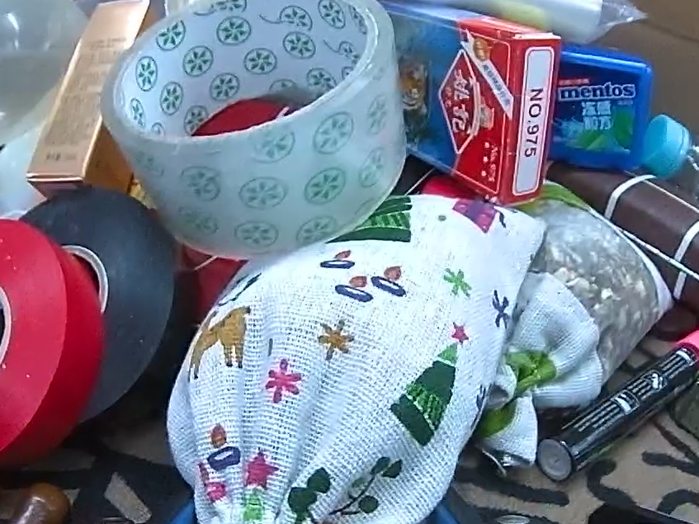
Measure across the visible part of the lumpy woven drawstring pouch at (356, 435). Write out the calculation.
True size ≈ 6.8 cm
Edge pixels: (177, 379), (455, 466)
Size in the image = √((455 - 177)² + (466 - 379)²) = 291 px
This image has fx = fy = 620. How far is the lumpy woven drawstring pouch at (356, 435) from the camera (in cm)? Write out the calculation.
Depth = focal length · true size / size in the image = 620 · 6.8 / 291 = 14.5 cm
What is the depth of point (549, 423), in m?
0.192
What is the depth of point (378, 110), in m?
0.161
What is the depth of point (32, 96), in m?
0.207
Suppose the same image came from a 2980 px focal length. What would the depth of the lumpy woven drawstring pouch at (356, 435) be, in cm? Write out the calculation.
Depth = focal length · true size / size in the image = 2980 · 6.8 / 291 = 69.6 cm
